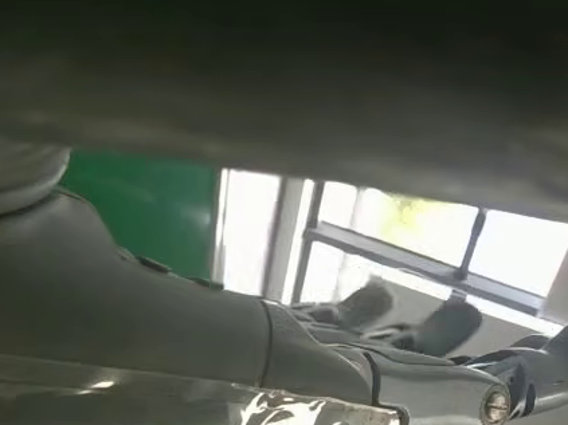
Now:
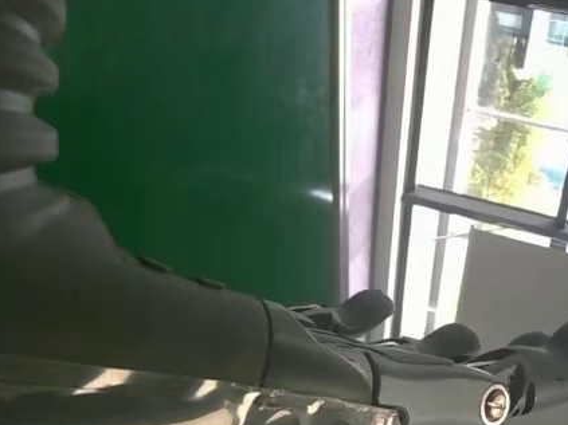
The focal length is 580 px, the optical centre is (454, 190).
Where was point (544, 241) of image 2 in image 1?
[444, 291]
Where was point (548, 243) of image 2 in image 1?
[448, 292]
